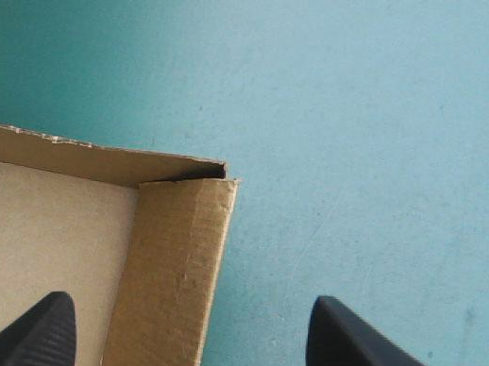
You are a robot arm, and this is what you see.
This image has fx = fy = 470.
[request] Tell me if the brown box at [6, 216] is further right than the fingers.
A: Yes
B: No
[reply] B
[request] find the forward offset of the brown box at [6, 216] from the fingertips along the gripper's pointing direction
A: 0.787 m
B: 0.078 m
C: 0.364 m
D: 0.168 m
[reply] D
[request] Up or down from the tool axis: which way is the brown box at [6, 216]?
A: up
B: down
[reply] B
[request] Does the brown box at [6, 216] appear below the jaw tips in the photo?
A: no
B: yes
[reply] A
